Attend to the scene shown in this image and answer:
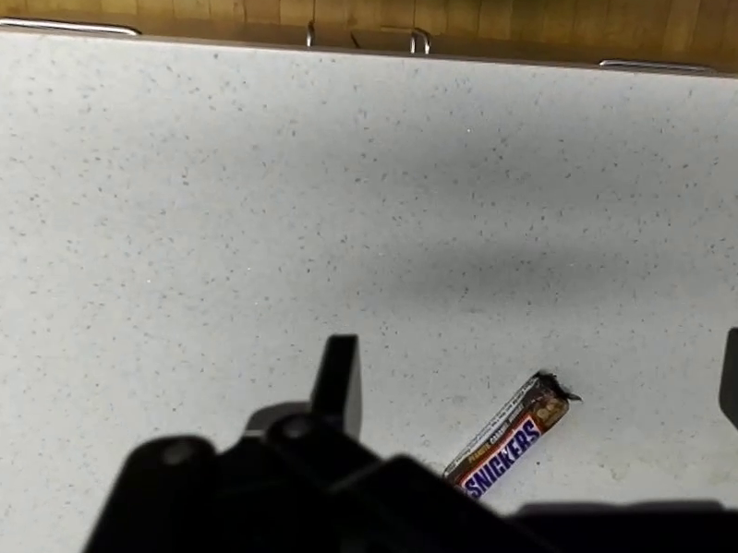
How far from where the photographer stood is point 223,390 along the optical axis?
467 mm

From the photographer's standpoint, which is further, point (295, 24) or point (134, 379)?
point (295, 24)

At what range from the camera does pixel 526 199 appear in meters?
0.426

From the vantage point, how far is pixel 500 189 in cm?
42.2

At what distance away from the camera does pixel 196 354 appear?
0.455 meters

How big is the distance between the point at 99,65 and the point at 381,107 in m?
0.156

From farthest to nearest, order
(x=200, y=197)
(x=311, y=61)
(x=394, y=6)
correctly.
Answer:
(x=394, y=6)
(x=200, y=197)
(x=311, y=61)

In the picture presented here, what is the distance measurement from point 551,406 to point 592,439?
70 mm

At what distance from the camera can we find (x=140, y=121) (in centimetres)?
39.3

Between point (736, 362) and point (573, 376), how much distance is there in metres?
0.346

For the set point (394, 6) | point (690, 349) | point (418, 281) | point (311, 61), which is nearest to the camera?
point (311, 61)

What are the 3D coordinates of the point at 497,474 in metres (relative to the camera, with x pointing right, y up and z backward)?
(0.094, -0.144, -0.483)

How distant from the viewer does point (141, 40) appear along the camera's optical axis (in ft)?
1.244

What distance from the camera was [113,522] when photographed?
0.093 metres

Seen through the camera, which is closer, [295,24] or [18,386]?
[18,386]

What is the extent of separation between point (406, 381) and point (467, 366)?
0.146ft

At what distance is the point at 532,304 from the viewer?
45.6 cm

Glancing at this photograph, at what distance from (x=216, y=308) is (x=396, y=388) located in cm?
13.5

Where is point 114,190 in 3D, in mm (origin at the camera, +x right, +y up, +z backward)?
(-149, 50, -408)

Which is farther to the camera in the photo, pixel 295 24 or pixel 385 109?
pixel 295 24

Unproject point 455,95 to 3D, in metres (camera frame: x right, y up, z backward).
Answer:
(0.052, 0.107, -0.397)

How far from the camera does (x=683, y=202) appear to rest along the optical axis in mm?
434

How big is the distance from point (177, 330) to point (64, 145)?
0.426 ft
